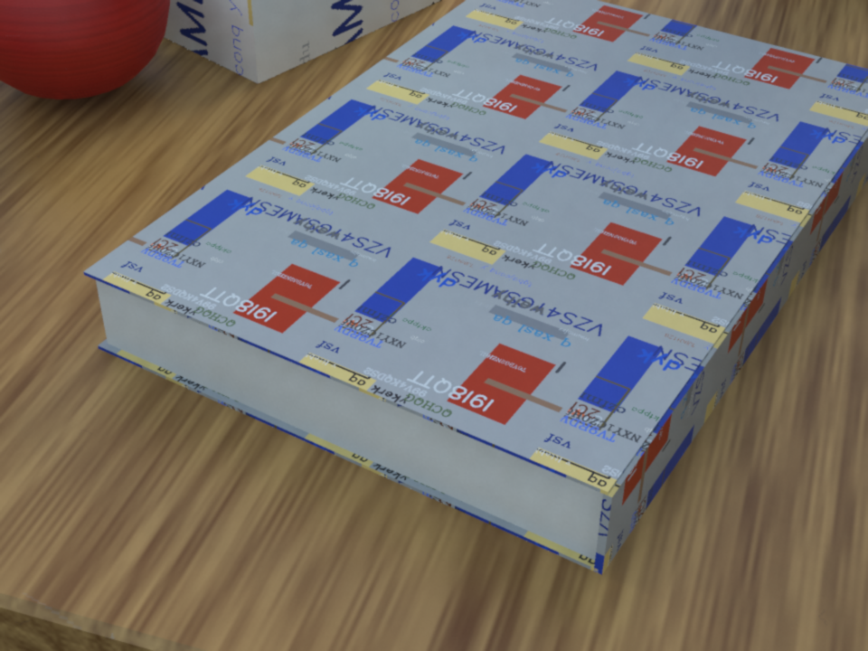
Between the surface at (595, 322) and the surface at (163, 201), what's closest to the camera?
a: the surface at (595, 322)
b: the surface at (163, 201)
-> a
Determine the distance from the surface at (595, 322) to the surface at (163, 201).
a: 15 cm
b: 10 cm
c: 7 cm
d: 22 cm
-> a
I need to know which of the surface at (359, 61) and the surface at (385, 241) is farther from the camera.
a: the surface at (385, 241)
b: the surface at (359, 61)
-> b
Please give distance of the surface at (476, 170) from the surface at (487, 23).
a: 17 cm
b: 9 cm
c: 3 cm
d: 5 cm
-> b
So how far away from us is the surface at (476, 170) in this picture?
a: 14 cm
b: 36 cm
c: 23 cm
d: 9 cm
-> b
Say the depth of the surface at (487, 23).
a: 20 cm
b: 43 cm
-> b
